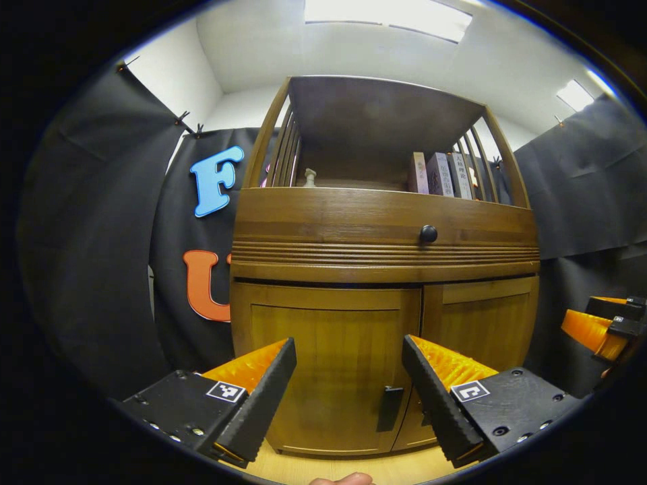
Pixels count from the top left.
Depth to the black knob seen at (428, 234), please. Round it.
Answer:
25 centimeters.
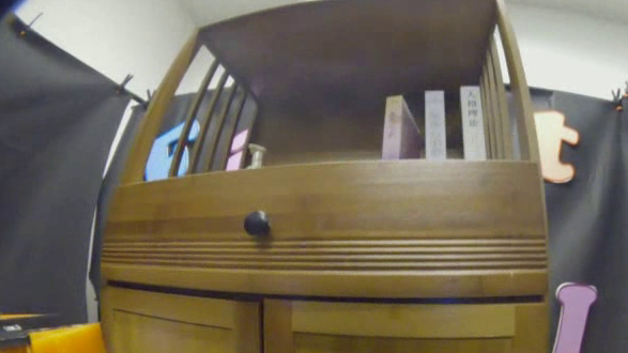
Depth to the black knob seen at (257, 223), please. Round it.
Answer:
35 centimeters.
